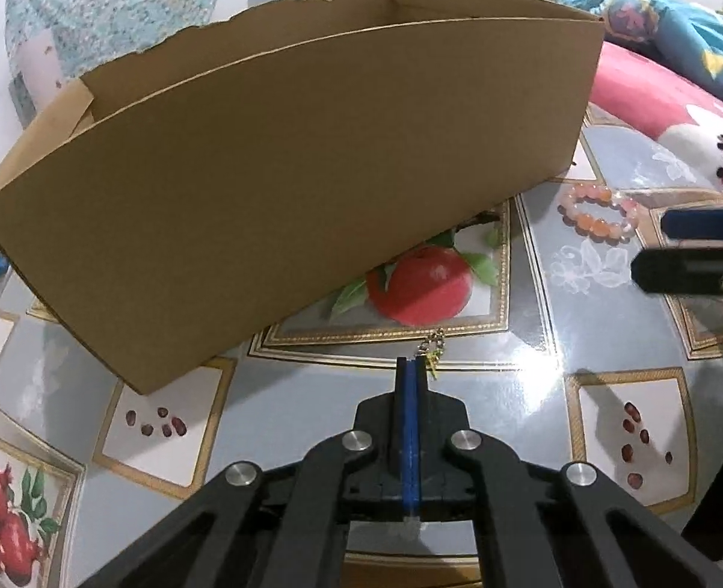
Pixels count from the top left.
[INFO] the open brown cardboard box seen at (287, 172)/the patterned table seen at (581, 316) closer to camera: The open brown cardboard box
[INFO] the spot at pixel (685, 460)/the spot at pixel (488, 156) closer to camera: The spot at pixel (685, 460)
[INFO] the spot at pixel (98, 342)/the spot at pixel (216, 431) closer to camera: The spot at pixel (98, 342)
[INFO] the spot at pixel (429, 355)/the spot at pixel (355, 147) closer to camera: The spot at pixel (355, 147)
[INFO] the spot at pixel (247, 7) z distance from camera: 1.460 metres
